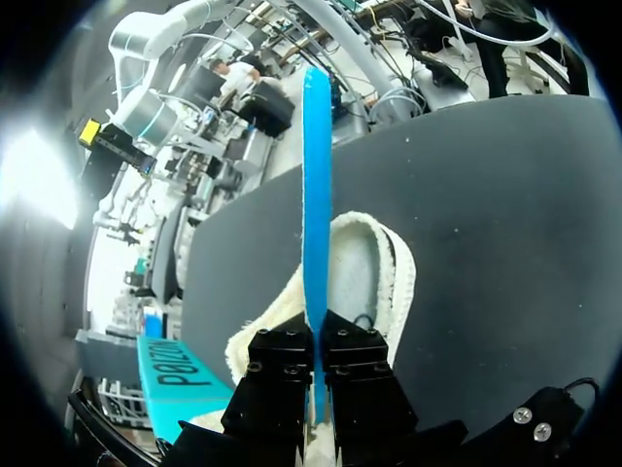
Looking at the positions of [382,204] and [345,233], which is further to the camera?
[382,204]

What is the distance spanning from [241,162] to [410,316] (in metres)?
1.976

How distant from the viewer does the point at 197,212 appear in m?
1.199

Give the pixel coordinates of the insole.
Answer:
(317, 185)

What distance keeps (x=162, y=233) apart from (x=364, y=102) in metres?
2.019

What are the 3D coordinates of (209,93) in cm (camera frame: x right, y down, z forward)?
(-109.9, -149.3, 150.1)

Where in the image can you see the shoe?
[374, 277]

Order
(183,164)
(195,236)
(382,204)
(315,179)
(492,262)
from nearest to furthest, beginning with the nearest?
(315,179) < (492,262) < (382,204) < (195,236) < (183,164)

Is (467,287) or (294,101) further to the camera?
(294,101)

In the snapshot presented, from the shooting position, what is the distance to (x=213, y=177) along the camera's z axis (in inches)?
84.64

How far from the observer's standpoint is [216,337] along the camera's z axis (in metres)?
0.337

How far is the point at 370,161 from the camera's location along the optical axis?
21.4 cm

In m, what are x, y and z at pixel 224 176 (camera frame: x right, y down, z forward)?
(-1.027, -0.706, 2.071)

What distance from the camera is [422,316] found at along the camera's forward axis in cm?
13.8

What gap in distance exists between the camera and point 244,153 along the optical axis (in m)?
1.763

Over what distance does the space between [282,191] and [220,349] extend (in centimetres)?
31.0

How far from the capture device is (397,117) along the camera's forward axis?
83.6 centimetres

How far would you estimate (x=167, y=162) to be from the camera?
267.4 cm

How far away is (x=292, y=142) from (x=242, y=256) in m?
1.760
